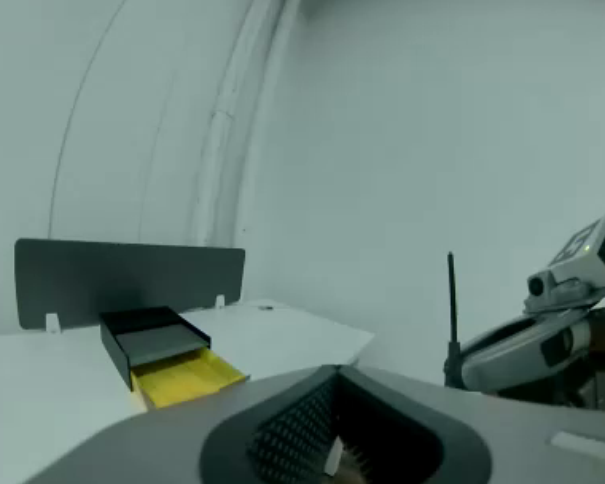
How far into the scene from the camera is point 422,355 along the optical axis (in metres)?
0.841

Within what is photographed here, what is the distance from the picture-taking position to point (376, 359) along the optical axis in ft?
3.072

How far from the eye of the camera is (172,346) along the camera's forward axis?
51.3cm

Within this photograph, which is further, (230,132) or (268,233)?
(268,233)

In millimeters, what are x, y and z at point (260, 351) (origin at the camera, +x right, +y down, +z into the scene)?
(-132, 326, 686)

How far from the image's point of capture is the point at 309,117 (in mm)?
1153

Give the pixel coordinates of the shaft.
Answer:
(451, 304)

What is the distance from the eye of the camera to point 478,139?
0.767 meters

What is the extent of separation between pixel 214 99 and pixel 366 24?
3.094 feet

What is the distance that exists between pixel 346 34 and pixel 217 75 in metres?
0.772

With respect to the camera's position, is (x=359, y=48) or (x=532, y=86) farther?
(x=359, y=48)

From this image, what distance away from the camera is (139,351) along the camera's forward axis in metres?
0.458

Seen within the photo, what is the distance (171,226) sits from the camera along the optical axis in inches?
36.03

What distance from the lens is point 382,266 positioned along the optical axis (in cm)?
94.8

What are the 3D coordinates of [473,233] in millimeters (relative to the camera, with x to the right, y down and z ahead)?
(644, -36, 772)

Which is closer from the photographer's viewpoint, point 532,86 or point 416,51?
point 532,86

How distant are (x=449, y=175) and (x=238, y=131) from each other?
98.1 centimetres

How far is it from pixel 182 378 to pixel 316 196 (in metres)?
0.886
